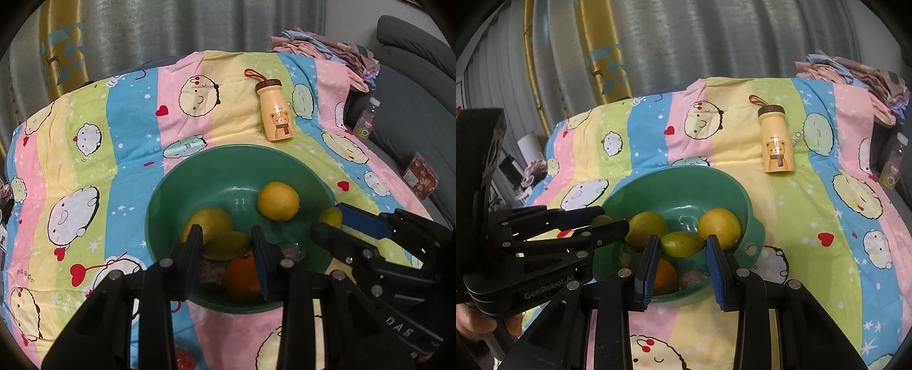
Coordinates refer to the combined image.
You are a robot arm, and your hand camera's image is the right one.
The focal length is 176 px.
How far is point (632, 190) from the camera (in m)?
0.274
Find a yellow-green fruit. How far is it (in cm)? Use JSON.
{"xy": [683, 243], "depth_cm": 11.2}
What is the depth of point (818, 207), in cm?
23.5
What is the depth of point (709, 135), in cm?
38.9
